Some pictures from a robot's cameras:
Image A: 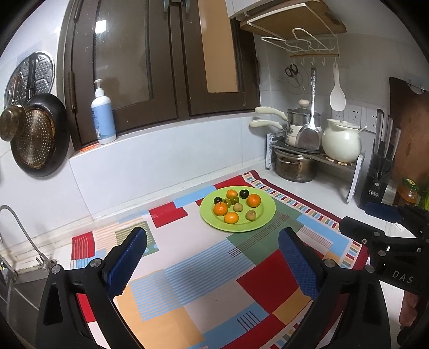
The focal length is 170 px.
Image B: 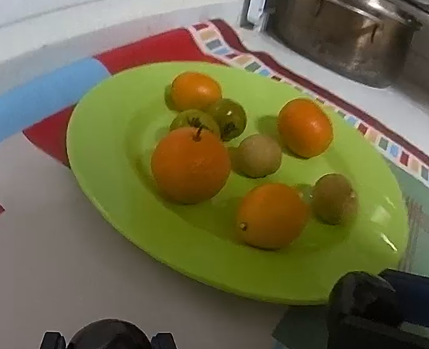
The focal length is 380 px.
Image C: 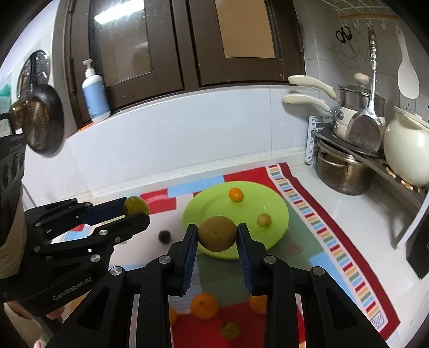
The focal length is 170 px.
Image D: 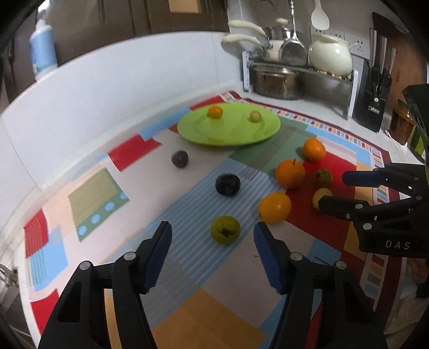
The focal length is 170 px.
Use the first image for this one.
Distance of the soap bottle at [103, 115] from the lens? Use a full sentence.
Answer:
The depth at the soap bottle at [103, 115] is 340 mm.
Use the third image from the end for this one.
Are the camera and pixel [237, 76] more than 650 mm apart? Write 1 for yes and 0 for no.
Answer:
0
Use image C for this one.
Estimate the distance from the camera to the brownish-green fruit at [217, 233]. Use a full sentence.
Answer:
The z-distance from the camera to the brownish-green fruit at [217, 233] is 108 mm.
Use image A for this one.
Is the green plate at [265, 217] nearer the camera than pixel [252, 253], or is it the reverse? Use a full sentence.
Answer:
Of the green plate at [265, 217] and pixel [252, 253], the one in front from the camera's view is pixel [252, 253].
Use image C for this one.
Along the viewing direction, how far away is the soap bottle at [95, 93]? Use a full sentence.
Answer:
From where the picture was taken, the soap bottle at [95, 93] is about 287 mm away.
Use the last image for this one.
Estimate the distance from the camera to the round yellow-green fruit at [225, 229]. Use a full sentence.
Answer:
Along the camera's viewing axis, the round yellow-green fruit at [225, 229] is 148 mm out.
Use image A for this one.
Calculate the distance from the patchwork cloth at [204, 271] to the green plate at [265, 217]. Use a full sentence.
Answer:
In the real scene, the patchwork cloth at [204, 271] and the green plate at [265, 217] are separated by 214 mm, point to point.
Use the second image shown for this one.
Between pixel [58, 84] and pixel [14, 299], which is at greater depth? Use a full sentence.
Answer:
For pixel [58, 84] versus pixel [14, 299], the deeper object is pixel [58, 84].
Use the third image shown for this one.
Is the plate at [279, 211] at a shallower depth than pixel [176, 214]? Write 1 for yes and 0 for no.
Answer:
1
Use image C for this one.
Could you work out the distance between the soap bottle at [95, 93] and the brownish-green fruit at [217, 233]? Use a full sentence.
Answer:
The estimated distance from the brownish-green fruit at [217, 233] to the soap bottle at [95, 93] is 443 mm.
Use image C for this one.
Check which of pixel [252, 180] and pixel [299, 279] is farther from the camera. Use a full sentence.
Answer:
In terms of distance to the camera, between pixel [252, 180] and pixel [299, 279] the larger belongs to pixel [252, 180].
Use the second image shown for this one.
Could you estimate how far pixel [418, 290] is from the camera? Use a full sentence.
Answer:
The depth at pixel [418, 290] is 124 mm.
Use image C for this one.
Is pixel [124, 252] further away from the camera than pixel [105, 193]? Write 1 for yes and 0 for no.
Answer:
0
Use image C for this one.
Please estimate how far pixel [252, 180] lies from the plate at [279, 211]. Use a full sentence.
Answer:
Pixel [252, 180] and the plate at [279, 211] sit about 139 mm from each other.
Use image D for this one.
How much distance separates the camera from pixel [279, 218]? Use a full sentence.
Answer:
The estimated depth of pixel [279, 218] from the camera is 157 mm.
